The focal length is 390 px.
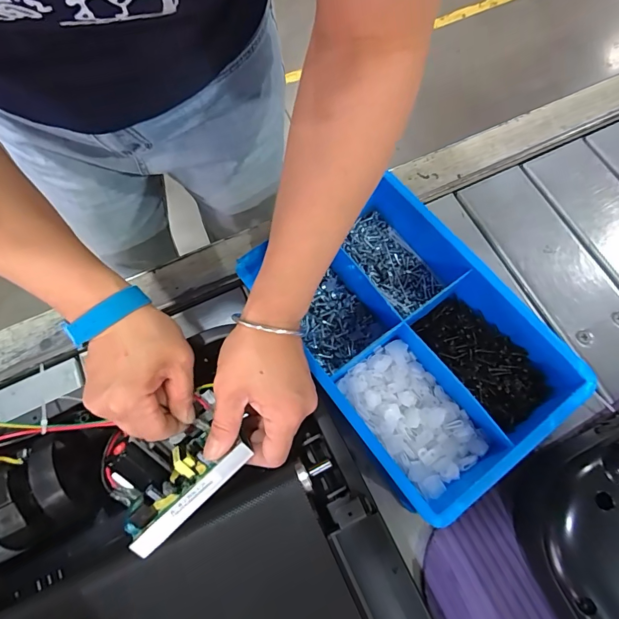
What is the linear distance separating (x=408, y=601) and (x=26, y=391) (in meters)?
0.436

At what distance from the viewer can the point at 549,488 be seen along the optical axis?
0.350 meters

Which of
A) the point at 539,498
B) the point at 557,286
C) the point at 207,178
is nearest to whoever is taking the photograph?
the point at 539,498

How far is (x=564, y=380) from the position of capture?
365mm

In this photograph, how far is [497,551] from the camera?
0.365 meters

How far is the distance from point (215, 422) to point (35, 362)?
279 millimetres

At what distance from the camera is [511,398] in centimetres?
37.6

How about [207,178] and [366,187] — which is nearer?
[366,187]

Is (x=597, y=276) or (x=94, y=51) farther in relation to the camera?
(x=597, y=276)

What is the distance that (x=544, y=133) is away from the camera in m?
0.531

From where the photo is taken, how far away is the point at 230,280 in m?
0.479

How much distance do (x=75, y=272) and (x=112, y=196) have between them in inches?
10.69

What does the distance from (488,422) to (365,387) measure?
0.370 ft

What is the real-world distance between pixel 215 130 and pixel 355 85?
9.61 inches

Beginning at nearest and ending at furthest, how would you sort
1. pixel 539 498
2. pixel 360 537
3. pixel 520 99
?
pixel 360 537 < pixel 539 498 < pixel 520 99

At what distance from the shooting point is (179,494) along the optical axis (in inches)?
12.53

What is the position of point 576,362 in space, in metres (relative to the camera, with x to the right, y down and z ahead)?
(0.238, 0.047, 0.352)

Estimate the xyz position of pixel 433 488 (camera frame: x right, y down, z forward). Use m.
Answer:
(0.112, 0.161, 0.356)

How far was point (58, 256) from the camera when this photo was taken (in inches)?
11.39

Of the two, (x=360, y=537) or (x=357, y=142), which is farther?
(x=360, y=537)

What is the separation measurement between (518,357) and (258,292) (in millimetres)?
271

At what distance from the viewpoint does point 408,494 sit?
32.2 cm

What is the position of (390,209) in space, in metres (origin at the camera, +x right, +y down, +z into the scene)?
(0.093, -0.115, 0.453)
